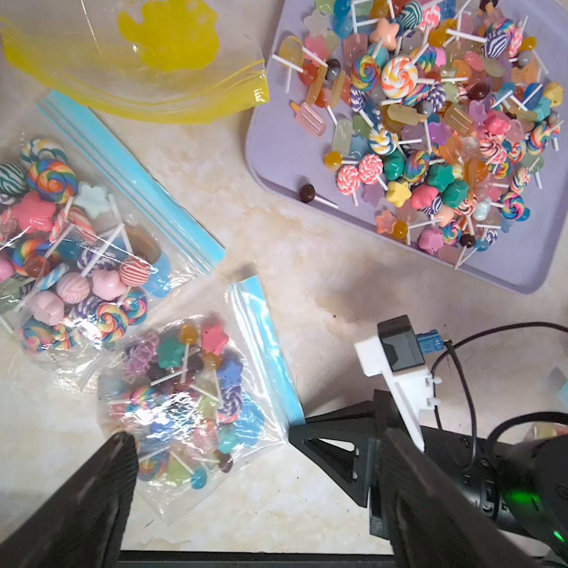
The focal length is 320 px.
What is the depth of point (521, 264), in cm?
35.2
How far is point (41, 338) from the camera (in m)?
0.218
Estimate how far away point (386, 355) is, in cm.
22.7
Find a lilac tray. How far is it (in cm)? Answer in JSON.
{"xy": [286, 152], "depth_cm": 26.1}
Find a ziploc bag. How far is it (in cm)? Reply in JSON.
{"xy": [194, 383], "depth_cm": 25.5}
